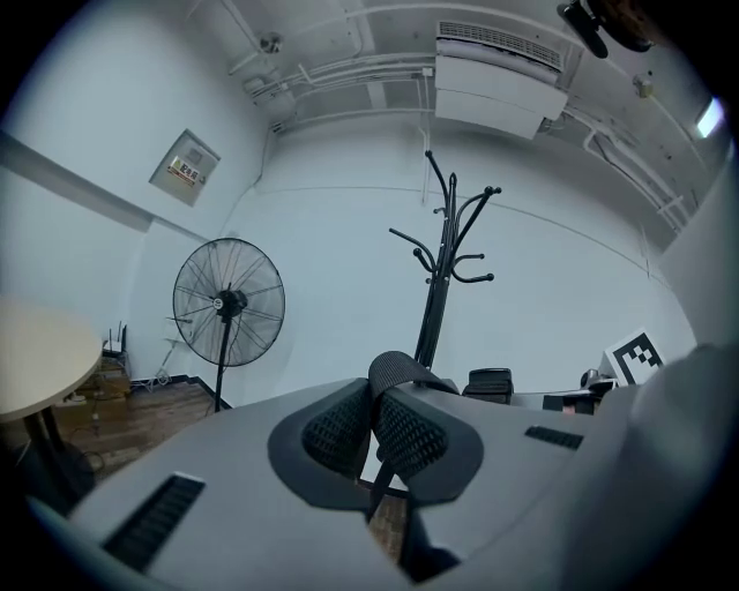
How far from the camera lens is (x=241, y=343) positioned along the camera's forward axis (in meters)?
1.032

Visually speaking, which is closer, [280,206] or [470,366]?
[470,366]

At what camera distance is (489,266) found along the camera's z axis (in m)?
1.047

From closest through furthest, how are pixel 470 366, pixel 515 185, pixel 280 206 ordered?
pixel 470 366 → pixel 515 185 → pixel 280 206

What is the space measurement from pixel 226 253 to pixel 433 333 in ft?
4.177

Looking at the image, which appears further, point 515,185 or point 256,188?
point 256,188

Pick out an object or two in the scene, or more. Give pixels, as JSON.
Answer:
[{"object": "wall sign", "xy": [184, 171]}]

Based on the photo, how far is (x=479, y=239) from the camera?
109.5cm

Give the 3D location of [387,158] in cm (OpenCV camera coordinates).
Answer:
(17.3, -127.0, 139.6)

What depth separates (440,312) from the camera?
485 mm

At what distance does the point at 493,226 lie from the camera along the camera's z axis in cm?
109.2

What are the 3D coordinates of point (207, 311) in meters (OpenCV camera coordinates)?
(-1.084, 0.119, 0.919)

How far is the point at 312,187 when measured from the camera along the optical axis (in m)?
1.504

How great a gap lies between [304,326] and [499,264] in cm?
144.5

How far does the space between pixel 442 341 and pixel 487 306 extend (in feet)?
1.235

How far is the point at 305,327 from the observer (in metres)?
1.204

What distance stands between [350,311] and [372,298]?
17.1cm

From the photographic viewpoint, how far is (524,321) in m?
0.920
